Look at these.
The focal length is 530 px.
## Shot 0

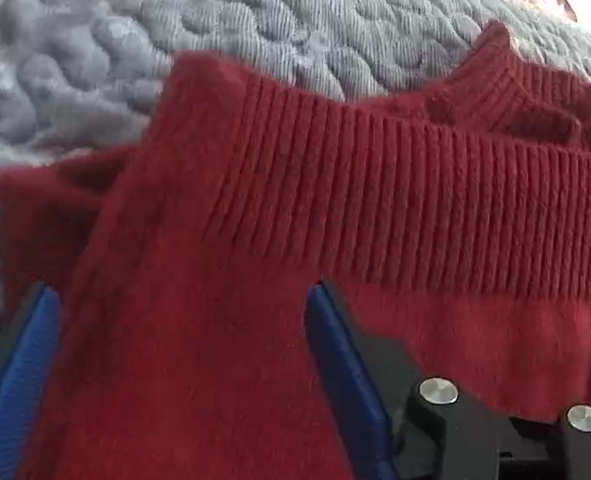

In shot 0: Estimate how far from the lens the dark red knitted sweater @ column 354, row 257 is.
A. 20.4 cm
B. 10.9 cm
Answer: A
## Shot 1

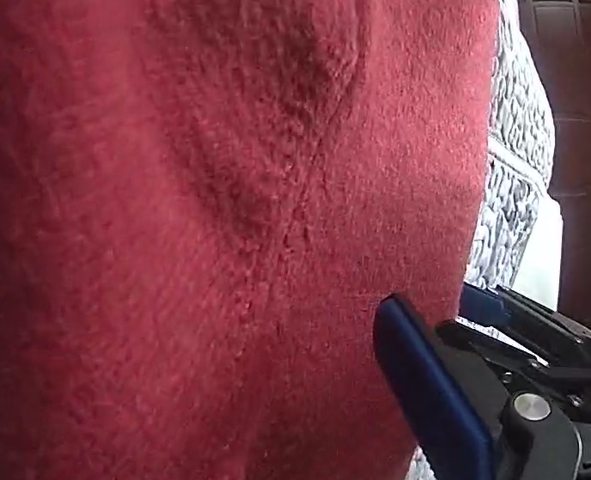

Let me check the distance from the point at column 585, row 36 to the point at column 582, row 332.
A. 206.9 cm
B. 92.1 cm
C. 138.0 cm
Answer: C
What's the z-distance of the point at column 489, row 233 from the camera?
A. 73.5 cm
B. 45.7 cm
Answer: B
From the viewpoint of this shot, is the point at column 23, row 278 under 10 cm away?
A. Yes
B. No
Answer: A
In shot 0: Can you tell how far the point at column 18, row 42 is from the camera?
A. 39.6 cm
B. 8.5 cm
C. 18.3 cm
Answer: C
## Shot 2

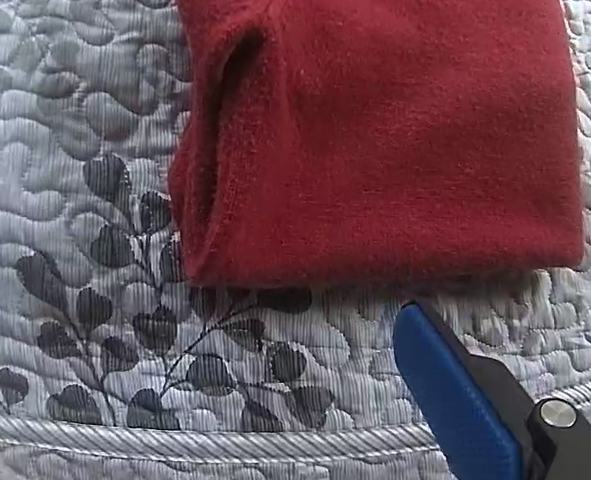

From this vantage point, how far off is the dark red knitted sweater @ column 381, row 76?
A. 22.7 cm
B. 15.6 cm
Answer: A
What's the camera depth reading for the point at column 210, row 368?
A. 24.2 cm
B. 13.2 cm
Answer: A
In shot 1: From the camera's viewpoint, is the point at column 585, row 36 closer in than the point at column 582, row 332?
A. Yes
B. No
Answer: B
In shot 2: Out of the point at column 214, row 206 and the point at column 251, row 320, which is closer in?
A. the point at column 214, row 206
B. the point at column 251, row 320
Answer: A
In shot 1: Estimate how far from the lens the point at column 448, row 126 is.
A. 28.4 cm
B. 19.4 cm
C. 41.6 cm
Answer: B
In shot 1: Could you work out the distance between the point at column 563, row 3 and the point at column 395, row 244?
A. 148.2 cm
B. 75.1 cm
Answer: A
